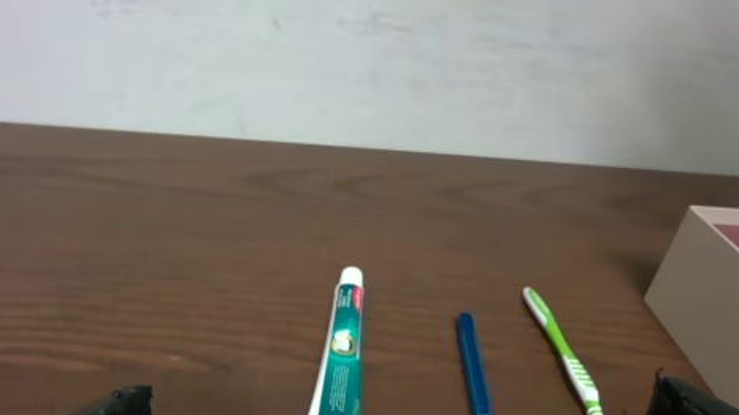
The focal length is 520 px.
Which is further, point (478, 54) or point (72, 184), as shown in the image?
point (478, 54)

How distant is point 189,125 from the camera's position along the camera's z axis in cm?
59.4

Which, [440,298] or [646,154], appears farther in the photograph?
[646,154]

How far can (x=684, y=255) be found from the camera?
1.206 feet

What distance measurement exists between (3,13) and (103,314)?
1.209 ft

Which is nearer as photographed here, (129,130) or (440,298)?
(440,298)

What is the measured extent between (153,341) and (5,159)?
1.033ft

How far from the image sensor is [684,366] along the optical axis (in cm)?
34.9

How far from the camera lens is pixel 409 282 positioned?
1.328 ft

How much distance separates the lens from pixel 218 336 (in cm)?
33.4

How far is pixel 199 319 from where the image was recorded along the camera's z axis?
13.64 inches

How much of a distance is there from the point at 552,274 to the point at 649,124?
31.6 cm

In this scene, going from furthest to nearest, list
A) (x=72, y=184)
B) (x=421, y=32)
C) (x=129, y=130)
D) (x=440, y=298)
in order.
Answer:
(x=129, y=130)
(x=421, y=32)
(x=72, y=184)
(x=440, y=298)

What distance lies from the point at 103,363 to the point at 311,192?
255 mm

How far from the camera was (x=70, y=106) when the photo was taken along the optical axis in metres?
0.57

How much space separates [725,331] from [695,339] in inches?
1.23

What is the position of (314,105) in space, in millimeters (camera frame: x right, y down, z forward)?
(-61, -115, 590)

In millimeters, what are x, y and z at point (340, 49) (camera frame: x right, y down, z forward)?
(-31, -169, 559)

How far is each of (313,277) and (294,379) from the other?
100mm

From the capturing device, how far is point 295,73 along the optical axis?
1.869 ft

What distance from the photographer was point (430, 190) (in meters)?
0.55

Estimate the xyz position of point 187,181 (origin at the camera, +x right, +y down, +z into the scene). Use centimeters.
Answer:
(-17.6, -2.5, 50.9)

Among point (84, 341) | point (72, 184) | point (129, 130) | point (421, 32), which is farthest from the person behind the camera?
point (129, 130)
